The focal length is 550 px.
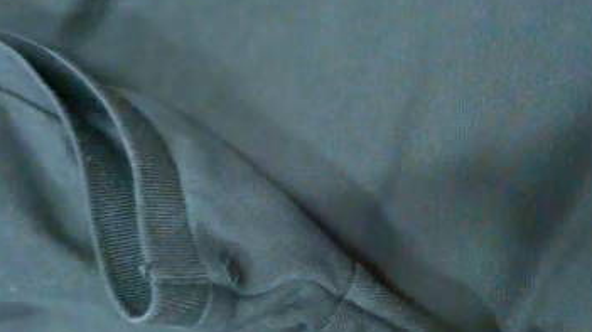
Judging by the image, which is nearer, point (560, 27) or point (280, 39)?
point (560, 27)

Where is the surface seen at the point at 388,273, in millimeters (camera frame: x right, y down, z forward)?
(31, 36, 180)

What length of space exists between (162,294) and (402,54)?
0.109m

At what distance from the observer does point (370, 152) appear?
0.187 m

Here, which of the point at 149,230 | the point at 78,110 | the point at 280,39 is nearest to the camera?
the point at 149,230

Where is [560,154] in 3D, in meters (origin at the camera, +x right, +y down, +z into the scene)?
(0.082, -0.004, 0.166)

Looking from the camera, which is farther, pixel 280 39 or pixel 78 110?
pixel 280 39

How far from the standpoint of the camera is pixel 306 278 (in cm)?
16.4

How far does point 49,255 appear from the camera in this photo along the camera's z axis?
17.7 centimetres

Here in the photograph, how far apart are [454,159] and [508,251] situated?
3.4 centimetres

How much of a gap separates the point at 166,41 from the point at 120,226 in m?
0.087

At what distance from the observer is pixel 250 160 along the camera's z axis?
20.1 cm

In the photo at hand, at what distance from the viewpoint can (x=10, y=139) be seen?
0.602 ft

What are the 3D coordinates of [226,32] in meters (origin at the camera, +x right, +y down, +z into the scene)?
(-0.026, -0.050, 0.211)

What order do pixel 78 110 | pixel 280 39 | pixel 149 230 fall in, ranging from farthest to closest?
pixel 280 39 → pixel 78 110 → pixel 149 230

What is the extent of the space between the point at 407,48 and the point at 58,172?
0.123 m

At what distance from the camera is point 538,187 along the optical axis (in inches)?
6.58

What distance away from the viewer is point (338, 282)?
166 mm

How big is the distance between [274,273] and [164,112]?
0.068m

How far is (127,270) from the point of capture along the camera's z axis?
162mm

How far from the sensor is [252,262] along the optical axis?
0.535 ft

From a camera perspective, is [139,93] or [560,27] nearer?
[560,27]
